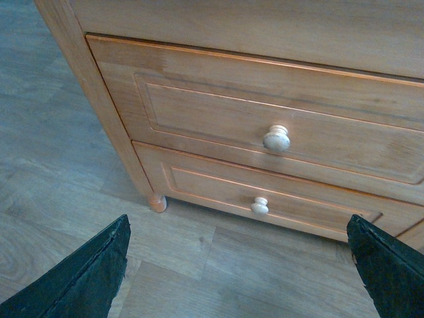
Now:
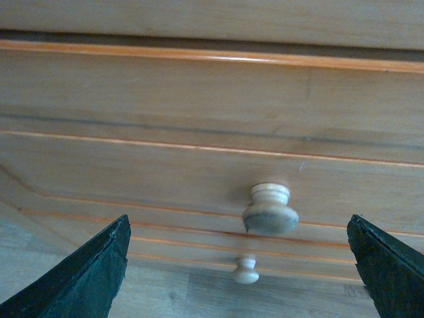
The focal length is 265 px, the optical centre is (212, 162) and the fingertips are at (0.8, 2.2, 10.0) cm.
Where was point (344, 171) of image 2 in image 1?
[312, 119]
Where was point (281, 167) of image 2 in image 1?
[283, 115]
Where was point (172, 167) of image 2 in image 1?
[234, 111]
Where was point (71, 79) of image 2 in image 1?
[205, 64]
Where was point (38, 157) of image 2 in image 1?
[168, 101]
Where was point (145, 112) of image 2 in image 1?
[229, 81]
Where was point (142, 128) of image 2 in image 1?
[225, 89]
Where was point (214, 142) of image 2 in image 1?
[254, 98]
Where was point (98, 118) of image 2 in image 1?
[208, 82]
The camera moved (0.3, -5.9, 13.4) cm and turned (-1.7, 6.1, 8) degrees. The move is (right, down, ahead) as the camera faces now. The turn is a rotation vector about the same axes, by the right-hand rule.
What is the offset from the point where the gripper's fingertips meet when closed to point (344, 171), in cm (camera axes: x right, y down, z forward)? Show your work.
Match in image 1: (312, 119)
Lens distortion: small
With the camera's turn undone = (312, 119) rotated by (1.7, -6.1, -8) degrees = (274, 101)
Parallax in x = 274 − 344 = -70 px
Pixels from centre = 274 − 212 = 62 px
Depth = (focal length × move right − pixels from centre × move ahead) / parallax = (265 × 0.3 − 62 × 13.4) / (-70) = (79.5 − 830.8) / (-70) = -751.3 / (-70) = 10.7 cm
Right of the camera = (x − centre x) × depth / focal length = (344 − 212) × 10.7 / 265 = 5.3 cm
Down from the camera = (y − centre y) × depth / focal length = (171 − 162) × 10.7 / 265 = 0.4 cm
From the fingertips = (right, down, depth) − fingertips = (5.3, 0.4, 10.7) − (0.8, 2.2, 10.0) = (4.5, -1.8, 0.7) cm
Between the fingers? no
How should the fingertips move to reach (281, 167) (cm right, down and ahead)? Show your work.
Match in image 1: (283, 115)
Lens distortion: small
With the camera's turn undone = (283, 115) rotated by (1.7, -6.1, -8) degrees = (246, 101)
Parallax in y = 101 − 167 = -66 px
Pixels from centre = 101 − 162 = -61 px
Depth = (focal length × move down − pixels from centre × move ahead) / parallax = (265 × (-5.9) − (-61) × 13.4) / (-66) = (-1563.5 − (-817.4)) / (-66) = -746.1 / (-66) = 11.3 cm
Right of the camera = (x − centre x) × depth / focal length = (281 − 212) × 11.3 / 265 = 2.9 cm
Down from the camera = (y − centre y) × depth / focal length = (167 − 162) × 11.3 / 265 = 0.2 cm
From the fingertips = (right, down, depth) − fingertips = (2.9, 0.2, 11.3) − (0.8, 2.2, 10.0) = (2.1, -2.0, 1.3) cm
Between the fingers? no
